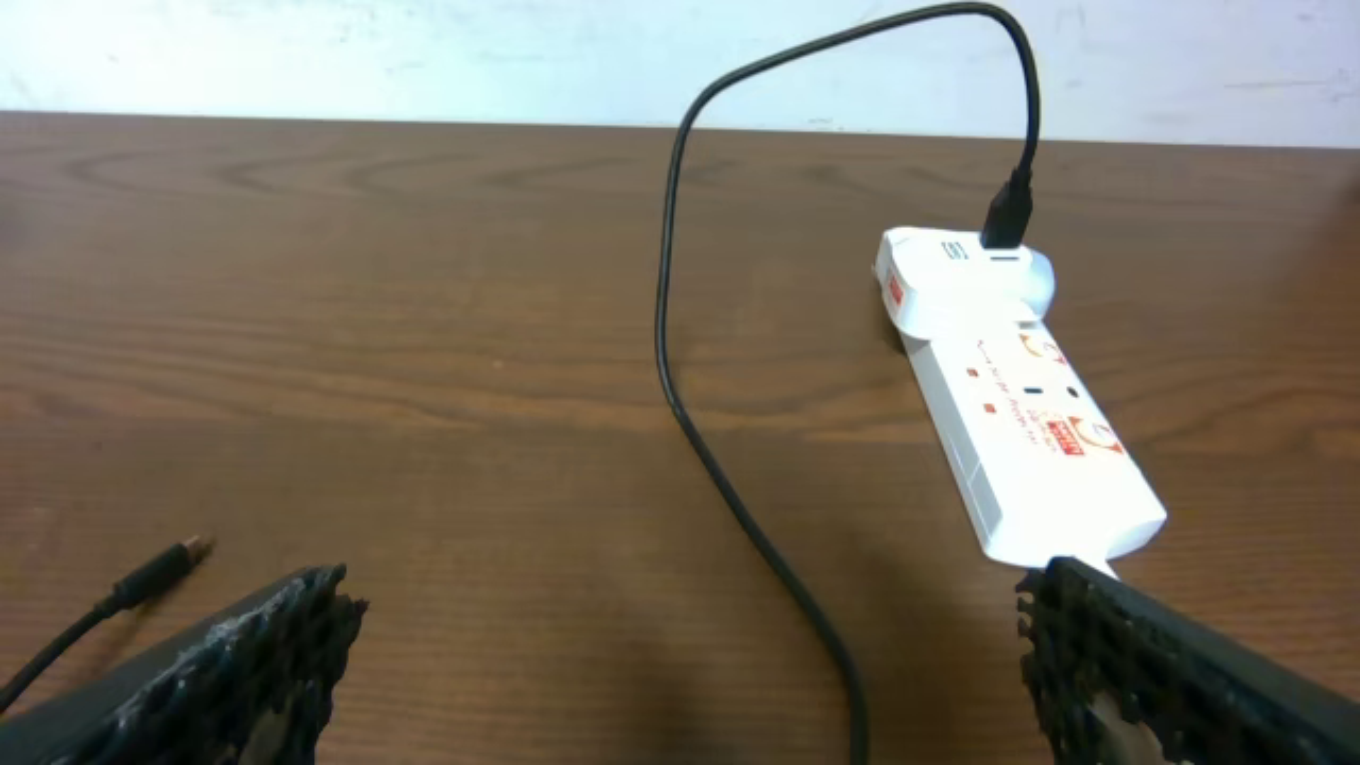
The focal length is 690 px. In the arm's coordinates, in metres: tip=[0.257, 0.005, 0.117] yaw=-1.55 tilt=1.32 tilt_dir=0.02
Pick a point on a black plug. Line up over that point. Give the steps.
Black plug: pixel (1012, 205)
Where the gripper would land: below the picture
Gap right in the picture ≈ 0.145 m
Gap up in the picture ≈ 0.229 m
Picture right, in the arm's axes = (cos(yaw), sin(yaw)) = (cos(-1.55), sin(-1.55)) = (0.021, -1.000)
Picture up, in the arm's axes = (-sin(yaw), cos(yaw)) = (1.000, 0.021)
Move = gap right × picture right + gap up × picture up = 0.145 × (0.021, -1.000) + 0.229 × (1.000, 0.021) = (0.232, -0.140) m
Target = tip + move = (0.257, 0.005) + (0.232, -0.140) = (0.489, -0.135) m
Length of the move = √(0.232² + (-0.140)²) = 0.271 m
Lined up before the move (within 0.02 m)? 0.271 ≥ 0.02, so no
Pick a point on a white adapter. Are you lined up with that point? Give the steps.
White adapter: pixel (1059, 500)
Where the gripper would land: below the picture
Gap right in the picture ≈ 0.130 m
Gap up in the picture ≈ 0.106 m
Picture right, in the arm's axes = (cos(yaw), sin(yaw)) = (cos(-1.55), sin(-1.55)) = (0.021, -1.000)
Picture up, in the arm's axes = (-sin(yaw), cos(yaw)) = (1.000, 0.021)
Move = gap right × picture right + gap up × picture up = 0.130 × (0.021, -1.000) + 0.106 × (1.000, 0.021) = (0.109, -0.128) m
Target = tip + move = (0.257, 0.005) + (0.109, -0.128) = (0.366, -0.123) m
Length of the move = √(0.109² + (-0.128)²) = 0.168 m
Lined up (within 0.02 m)? 0.168 ≥ 0.02, so no
